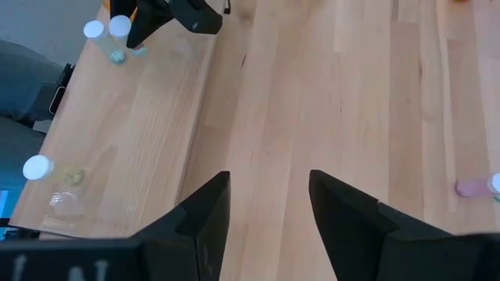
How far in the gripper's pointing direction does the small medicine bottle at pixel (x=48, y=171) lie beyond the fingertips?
0.143 metres
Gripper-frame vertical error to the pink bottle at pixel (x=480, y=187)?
Down: 0.111 metres
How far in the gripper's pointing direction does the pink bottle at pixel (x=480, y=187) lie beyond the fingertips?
0.177 metres
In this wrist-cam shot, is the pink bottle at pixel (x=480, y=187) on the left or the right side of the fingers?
Right
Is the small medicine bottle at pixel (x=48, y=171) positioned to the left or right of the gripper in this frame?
Left
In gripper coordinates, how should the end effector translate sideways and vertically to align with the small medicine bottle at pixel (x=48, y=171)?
Left: 0.228 metres, down: 0.070 metres
